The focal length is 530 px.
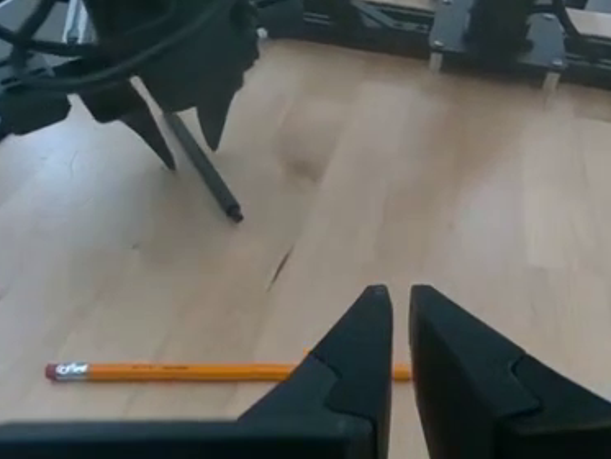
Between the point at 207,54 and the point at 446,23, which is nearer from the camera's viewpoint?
the point at 207,54

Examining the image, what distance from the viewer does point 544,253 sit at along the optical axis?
0.324m

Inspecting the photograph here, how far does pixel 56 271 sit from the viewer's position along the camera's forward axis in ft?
1.028

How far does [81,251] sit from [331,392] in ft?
0.962

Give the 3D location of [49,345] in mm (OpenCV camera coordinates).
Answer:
(-127, 58, 278)

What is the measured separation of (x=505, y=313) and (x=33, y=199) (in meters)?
0.302

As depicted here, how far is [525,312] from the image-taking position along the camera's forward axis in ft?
0.956

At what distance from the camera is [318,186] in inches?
14.59

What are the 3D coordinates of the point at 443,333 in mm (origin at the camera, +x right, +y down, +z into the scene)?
(22, 17, 83)

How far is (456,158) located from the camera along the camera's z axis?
394mm

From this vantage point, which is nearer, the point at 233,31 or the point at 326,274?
the point at 233,31

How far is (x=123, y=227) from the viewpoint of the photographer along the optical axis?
340 millimetres

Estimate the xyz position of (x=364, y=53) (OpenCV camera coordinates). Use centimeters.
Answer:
(5.9, -17.2, 51.6)

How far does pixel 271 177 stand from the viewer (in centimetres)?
37.6

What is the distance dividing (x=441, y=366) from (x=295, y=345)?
20.0cm

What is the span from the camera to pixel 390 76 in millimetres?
484

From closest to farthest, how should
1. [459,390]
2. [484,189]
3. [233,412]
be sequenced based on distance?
[459,390] → [233,412] → [484,189]

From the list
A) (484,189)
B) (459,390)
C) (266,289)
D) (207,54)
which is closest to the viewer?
(459,390)

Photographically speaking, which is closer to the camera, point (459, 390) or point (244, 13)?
point (459, 390)

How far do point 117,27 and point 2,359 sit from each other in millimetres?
177

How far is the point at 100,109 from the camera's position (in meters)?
0.311

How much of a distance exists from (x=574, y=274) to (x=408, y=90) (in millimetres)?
227

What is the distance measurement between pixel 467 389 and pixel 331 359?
0.063ft
